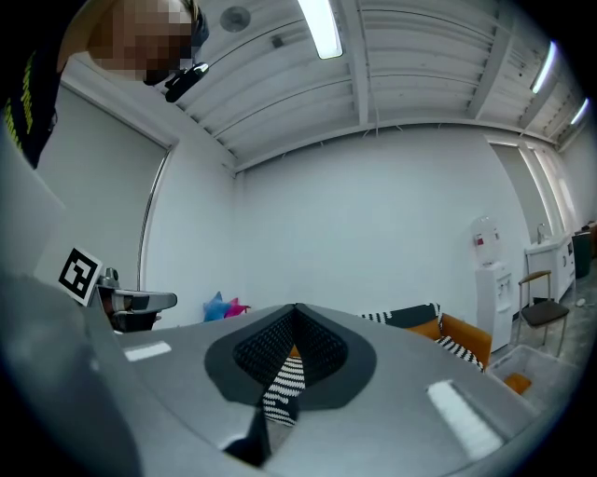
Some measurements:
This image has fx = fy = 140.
Input: depth check: the spot at pixel column 373, row 264 beyond the spot at pixel column 308, row 207?
Output: No.
Input: Need to know the nearer one: the spot at pixel column 247, row 257 or the spot at pixel column 356, row 225.
Output: The spot at pixel column 356, row 225.
Input: Is it the case that the spot at pixel column 199, row 165 is closer to the camera than the spot at pixel column 230, row 200?
Output: Yes.
Input: Could you check if the spot at pixel column 226, row 125 is closer to the camera than 0.72 m?
Output: No.
Input: What's the straight distance from the spot at pixel column 356, row 225 over to the spot at pixel column 308, row 207? Roughly is fine.
Output: ~0.6 m.
Input: how far is it the spot at pixel column 226, row 125 to the spot at pixel column 373, row 264
Roughly is fine.
Output: ~2.3 m.
